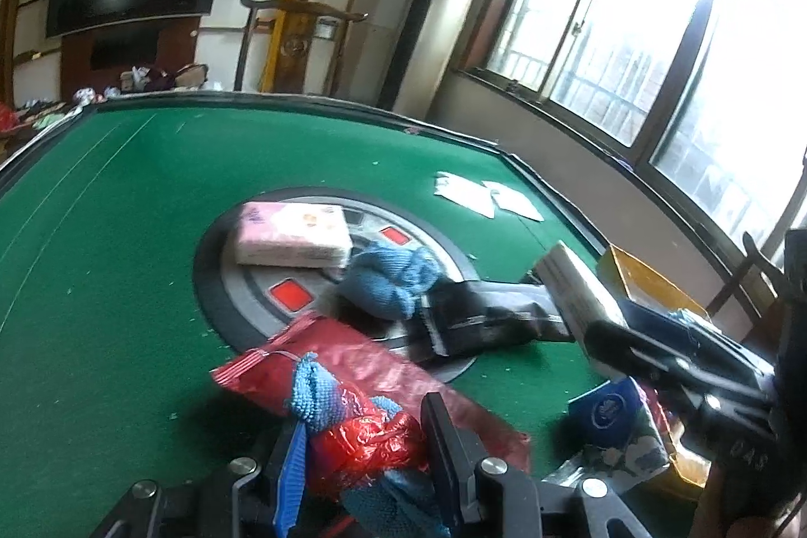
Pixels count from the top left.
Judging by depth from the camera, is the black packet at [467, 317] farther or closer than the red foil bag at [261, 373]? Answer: farther
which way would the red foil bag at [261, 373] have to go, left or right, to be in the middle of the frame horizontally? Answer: right
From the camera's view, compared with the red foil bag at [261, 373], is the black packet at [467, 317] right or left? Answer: right
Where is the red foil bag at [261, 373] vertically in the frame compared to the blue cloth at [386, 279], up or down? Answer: down
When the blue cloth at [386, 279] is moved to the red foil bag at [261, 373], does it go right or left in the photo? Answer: left
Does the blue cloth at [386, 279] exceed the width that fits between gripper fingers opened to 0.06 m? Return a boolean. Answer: false
